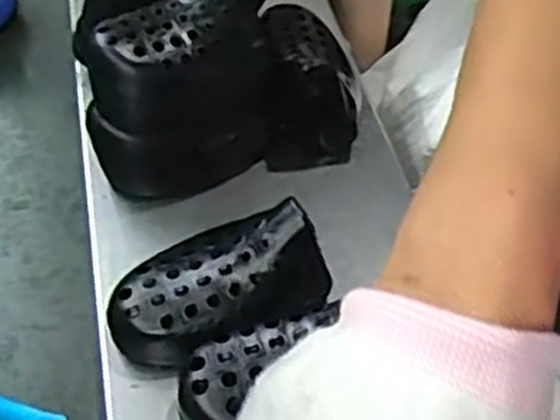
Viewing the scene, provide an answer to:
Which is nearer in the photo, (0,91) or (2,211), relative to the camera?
(2,211)

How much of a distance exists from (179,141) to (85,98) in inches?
6.47

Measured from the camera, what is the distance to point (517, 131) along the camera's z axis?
11.27 inches

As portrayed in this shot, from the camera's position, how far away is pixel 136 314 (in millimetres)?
523

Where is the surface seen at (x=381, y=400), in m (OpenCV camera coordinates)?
(0.027, 0.051, 0.231)

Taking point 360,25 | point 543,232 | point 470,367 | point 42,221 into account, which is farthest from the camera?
point 360,25

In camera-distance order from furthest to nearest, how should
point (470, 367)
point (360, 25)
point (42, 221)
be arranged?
1. point (360, 25)
2. point (42, 221)
3. point (470, 367)

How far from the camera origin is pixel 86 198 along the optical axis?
64.6cm

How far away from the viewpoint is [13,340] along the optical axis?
57.7 cm

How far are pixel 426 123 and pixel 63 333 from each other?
1.493ft

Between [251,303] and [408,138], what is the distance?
43.7cm

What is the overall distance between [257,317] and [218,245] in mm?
53

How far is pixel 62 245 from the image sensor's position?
2.054 feet

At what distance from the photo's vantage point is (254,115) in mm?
623

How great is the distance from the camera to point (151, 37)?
0.567 metres

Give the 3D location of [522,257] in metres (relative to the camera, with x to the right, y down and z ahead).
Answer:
(0.072, 0.014, 0.256)

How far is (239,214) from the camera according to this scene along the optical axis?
63.8cm

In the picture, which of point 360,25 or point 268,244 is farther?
point 360,25

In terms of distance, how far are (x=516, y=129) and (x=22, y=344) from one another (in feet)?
1.315

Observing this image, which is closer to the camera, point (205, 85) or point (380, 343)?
point (380, 343)

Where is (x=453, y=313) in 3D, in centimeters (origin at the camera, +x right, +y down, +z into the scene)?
(4.8, 2.9, 24.1)

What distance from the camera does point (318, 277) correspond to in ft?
1.804

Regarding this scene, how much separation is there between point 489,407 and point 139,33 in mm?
407
